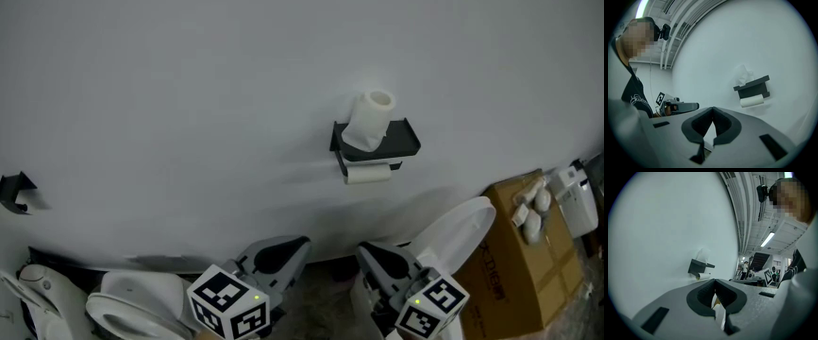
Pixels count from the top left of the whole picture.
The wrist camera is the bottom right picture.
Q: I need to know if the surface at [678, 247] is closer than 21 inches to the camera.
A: yes
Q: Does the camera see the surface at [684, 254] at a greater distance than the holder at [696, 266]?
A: no
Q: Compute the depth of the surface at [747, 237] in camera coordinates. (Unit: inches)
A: I'd estimate 71.1 inches.
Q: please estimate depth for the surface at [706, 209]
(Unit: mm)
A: I'd say 319 millimetres.
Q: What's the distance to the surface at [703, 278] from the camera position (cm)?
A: Approximately 28.3 centimetres.
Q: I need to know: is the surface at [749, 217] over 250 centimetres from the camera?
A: no
